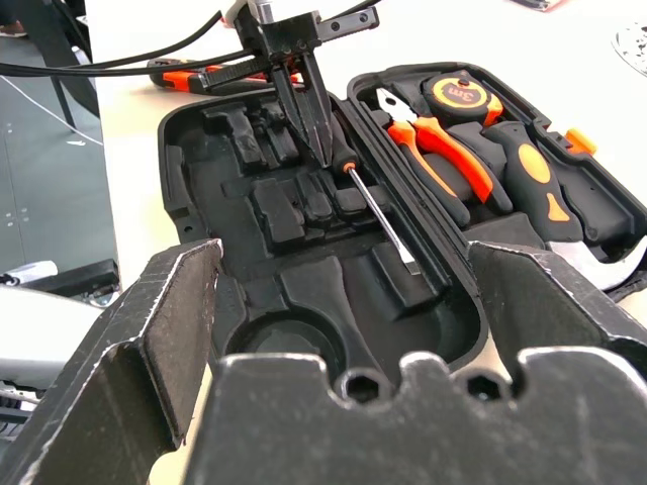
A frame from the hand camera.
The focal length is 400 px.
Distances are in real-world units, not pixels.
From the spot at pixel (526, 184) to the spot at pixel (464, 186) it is 40 millimetres.
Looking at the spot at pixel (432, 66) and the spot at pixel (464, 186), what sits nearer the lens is the spot at pixel (464, 186).
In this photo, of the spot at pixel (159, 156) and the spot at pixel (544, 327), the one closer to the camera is the spot at pixel (544, 327).
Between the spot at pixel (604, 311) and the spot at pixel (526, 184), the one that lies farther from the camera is the spot at pixel (526, 184).
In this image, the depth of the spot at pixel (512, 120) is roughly 327 millimetres.
